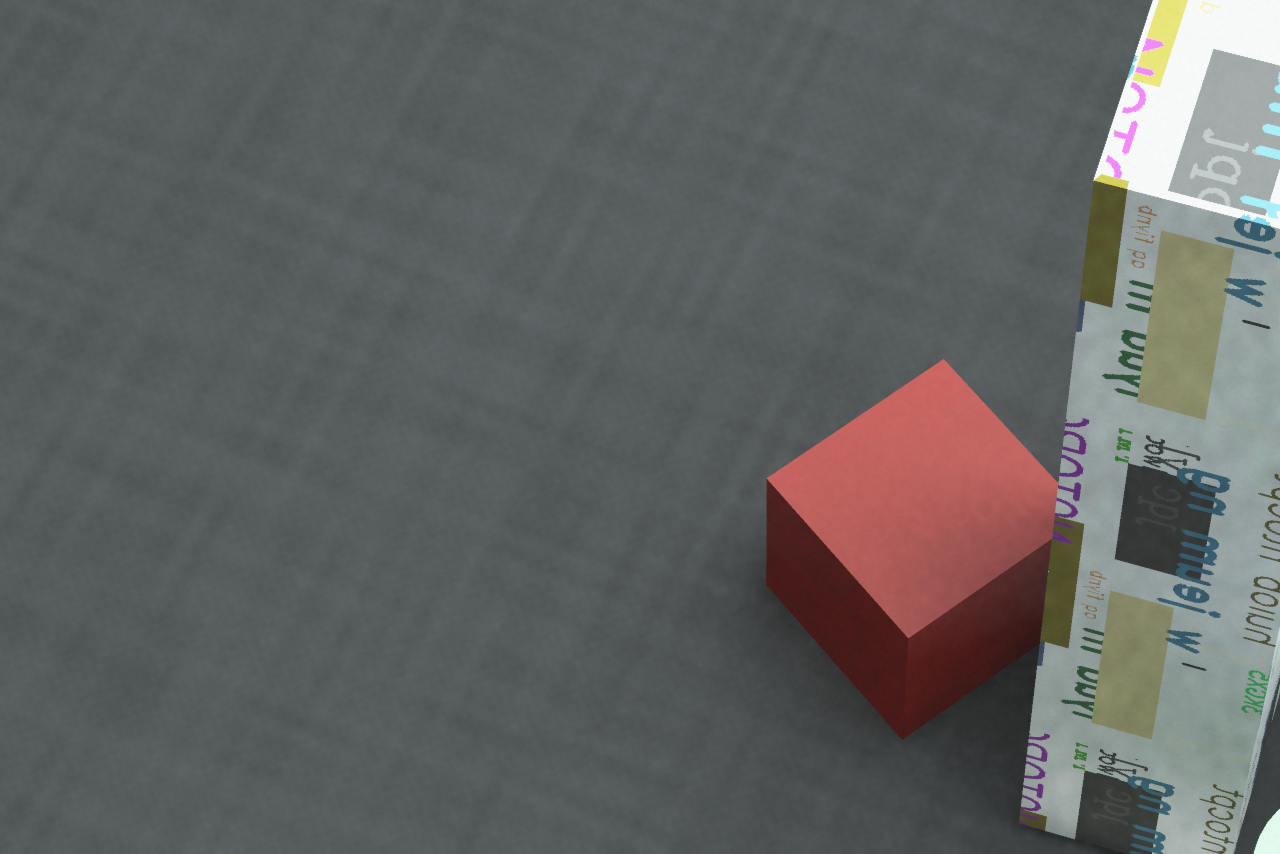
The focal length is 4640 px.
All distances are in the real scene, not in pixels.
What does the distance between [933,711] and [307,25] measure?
18.9cm

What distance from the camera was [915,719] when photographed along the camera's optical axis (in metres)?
0.808

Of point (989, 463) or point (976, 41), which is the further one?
point (976, 41)

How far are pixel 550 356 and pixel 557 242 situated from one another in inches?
0.97

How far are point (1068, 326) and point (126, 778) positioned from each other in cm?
19.1

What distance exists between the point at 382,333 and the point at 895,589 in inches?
4.90

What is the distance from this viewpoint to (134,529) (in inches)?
32.89

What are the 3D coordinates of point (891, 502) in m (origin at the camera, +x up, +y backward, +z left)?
(-0.013, -0.790, -0.043)

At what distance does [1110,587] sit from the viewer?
718 mm

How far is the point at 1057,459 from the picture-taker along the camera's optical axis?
0.838 metres

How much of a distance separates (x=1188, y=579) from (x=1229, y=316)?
0.077 meters

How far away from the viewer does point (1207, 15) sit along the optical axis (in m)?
0.635

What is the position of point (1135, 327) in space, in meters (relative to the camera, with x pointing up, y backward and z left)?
(0.014, -0.652, -0.070)

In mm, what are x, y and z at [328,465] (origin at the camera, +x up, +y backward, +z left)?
(-7, -841, 57)

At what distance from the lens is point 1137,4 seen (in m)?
0.888

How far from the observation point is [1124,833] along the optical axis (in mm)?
790

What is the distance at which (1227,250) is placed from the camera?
62.8 cm

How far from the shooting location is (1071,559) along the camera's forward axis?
2.344 feet

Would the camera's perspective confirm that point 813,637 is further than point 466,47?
No

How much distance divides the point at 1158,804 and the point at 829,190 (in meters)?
0.150
